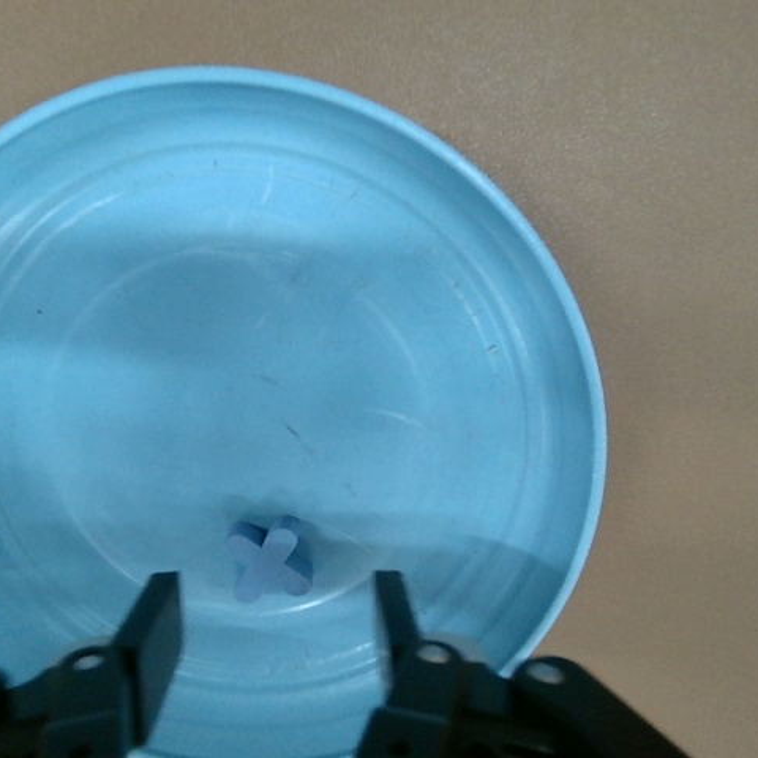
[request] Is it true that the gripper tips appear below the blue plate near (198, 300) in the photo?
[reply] Yes
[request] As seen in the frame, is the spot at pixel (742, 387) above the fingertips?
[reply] Yes
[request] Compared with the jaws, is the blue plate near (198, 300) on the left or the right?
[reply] Left
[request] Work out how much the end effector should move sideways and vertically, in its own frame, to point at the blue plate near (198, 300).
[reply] 0.9 in left; 3.2 in up
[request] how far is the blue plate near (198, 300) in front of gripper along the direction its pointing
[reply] About 0.7 in
